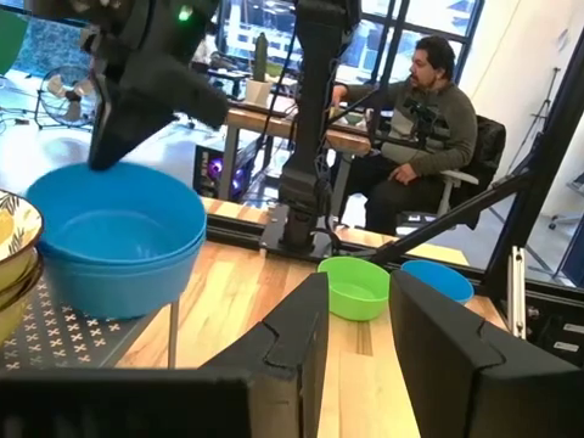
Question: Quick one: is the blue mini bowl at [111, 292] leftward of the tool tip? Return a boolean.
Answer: True

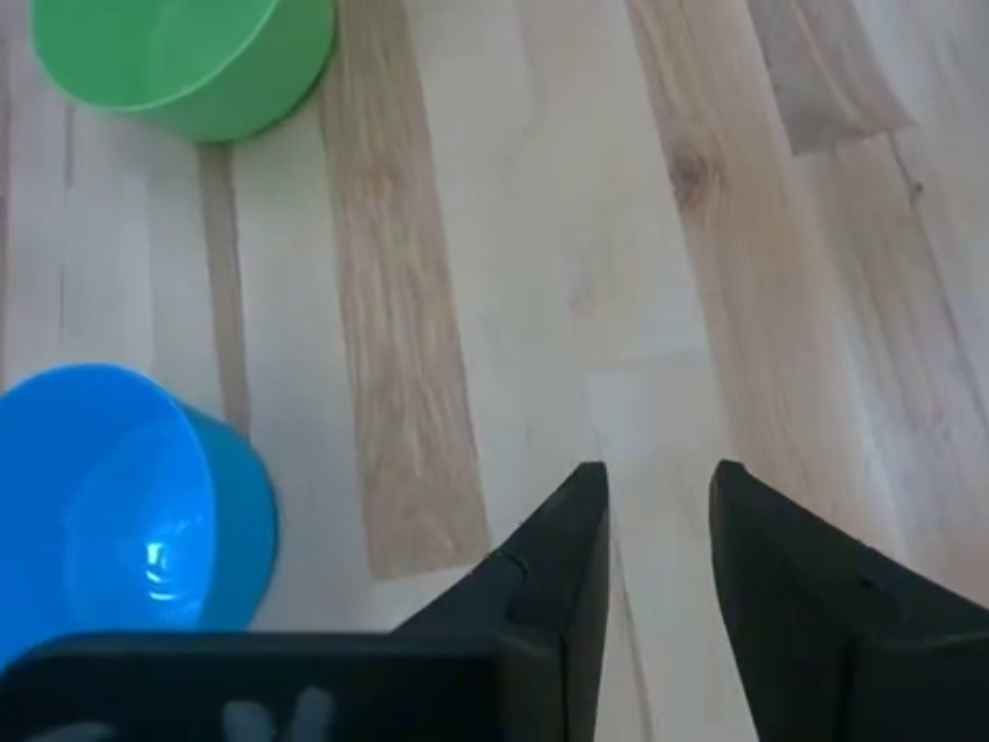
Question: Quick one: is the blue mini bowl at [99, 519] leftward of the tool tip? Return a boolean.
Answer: True

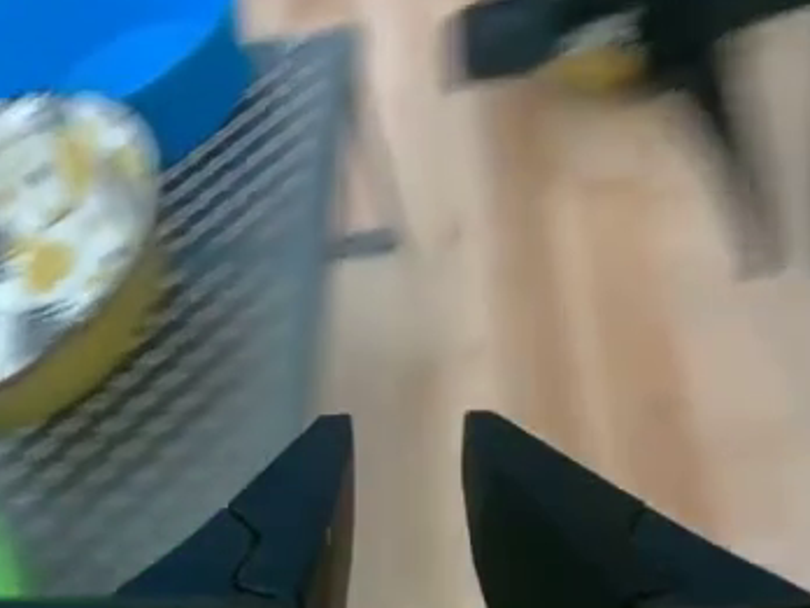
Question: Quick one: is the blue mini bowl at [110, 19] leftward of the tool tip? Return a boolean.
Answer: True

